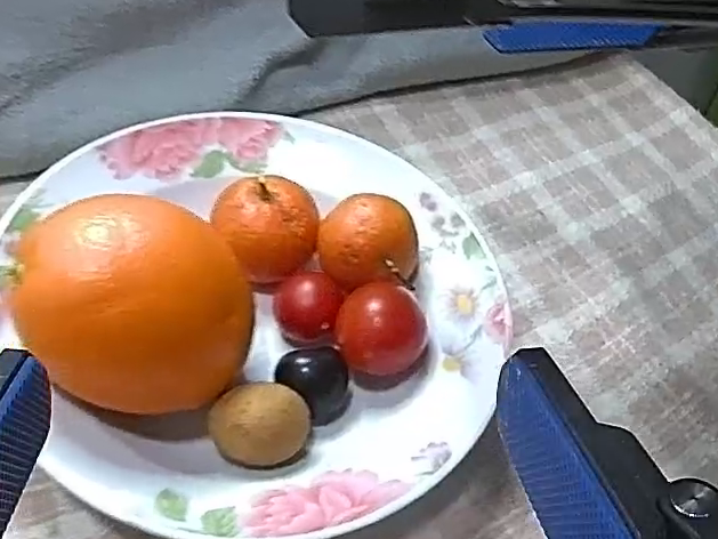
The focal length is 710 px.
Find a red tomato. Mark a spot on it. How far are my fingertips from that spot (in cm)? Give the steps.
Where the fingertips would meet: pixel (273, 354), depth: about 13.1 cm
Red tomato: pixel (379, 331), depth: about 21.7 cm
Forward = object depth - fingertip depth = 21.7 - 13.1 = 8.6 cm
Right of the fingertips: about 3.4 cm
Down from the fingertips: about 1.6 cm
Straight-line distance = sqrt(forward^2 + right^2 + down^2) = sqrt(8.6^2 + 3.4^2 + 1.6^2) = 9.4 cm
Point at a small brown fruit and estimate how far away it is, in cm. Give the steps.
Location: (259, 424)
Edge pixels: (209, 425), (311, 425)
Size in pixels = 311 - 209 = 102 px
True size: about 3.0 cm
Distance = focal length * true size / size in pixels = 710 * 3.0 / 102 = 20.9 cm
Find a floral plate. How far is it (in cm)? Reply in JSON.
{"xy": [158, 476], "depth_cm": 18.6}
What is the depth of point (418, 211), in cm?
27.1
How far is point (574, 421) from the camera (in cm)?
9.0
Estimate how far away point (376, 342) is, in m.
0.22
